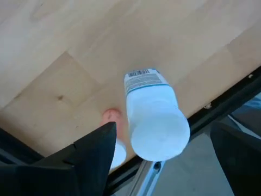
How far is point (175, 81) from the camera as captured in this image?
0.623ft

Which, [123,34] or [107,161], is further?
[123,34]

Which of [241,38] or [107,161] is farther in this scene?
[241,38]

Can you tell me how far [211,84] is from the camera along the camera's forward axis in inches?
7.70

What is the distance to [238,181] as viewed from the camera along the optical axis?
6.8 cm

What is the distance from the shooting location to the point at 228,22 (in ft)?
0.544

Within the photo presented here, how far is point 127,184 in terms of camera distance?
229mm

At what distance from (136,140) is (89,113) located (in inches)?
3.92

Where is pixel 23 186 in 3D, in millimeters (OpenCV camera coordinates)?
(-22, 18, 38)

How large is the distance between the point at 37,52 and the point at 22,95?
4.8cm

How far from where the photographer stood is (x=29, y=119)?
195mm

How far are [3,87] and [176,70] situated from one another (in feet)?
0.563

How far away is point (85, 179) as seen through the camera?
65mm

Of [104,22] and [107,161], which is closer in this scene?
[107,161]

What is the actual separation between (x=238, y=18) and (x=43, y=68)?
0.195 m

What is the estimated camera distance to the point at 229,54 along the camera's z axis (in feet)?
0.596

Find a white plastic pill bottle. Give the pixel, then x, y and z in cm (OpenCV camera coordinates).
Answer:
(154, 117), at (1.5, 1.2, 11.0)

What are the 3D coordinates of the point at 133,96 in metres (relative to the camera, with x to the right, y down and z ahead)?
(0.002, -0.001, 0.130)
